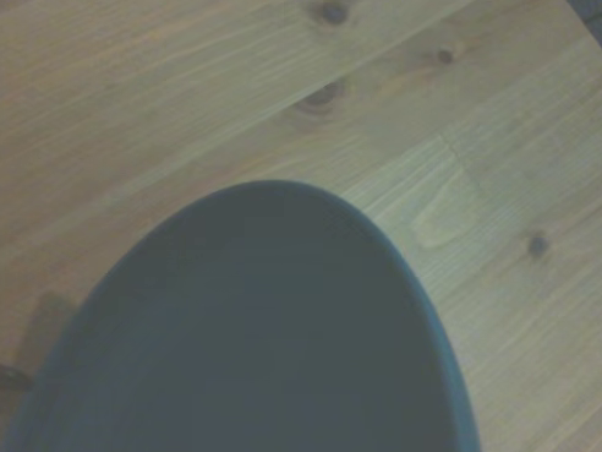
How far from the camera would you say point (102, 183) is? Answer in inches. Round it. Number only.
12

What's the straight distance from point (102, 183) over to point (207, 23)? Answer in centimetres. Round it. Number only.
9

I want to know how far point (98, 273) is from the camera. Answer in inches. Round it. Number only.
11

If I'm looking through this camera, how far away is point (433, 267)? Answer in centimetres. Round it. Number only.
33

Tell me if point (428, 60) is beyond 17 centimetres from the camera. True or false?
true

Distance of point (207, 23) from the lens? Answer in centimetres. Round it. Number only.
33

